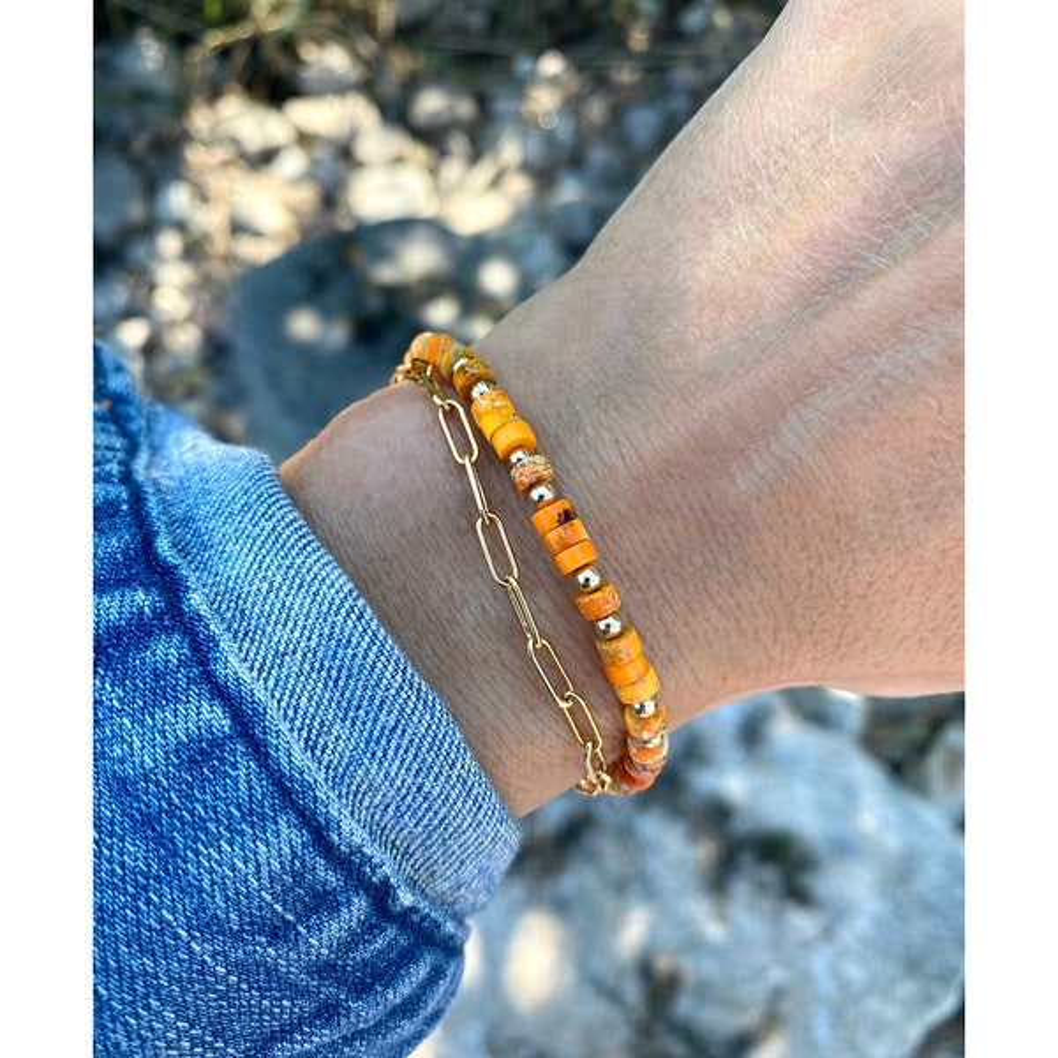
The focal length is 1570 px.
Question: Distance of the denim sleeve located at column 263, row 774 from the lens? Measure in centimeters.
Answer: 19.0 cm

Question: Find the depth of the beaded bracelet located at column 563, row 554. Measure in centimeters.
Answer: 21.4 cm

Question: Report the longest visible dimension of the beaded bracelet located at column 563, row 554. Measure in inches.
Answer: 2.6 in

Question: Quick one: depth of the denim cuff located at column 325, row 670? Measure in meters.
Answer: 0.198 m

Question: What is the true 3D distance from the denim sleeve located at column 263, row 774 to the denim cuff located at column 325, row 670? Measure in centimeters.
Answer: 1.6 cm

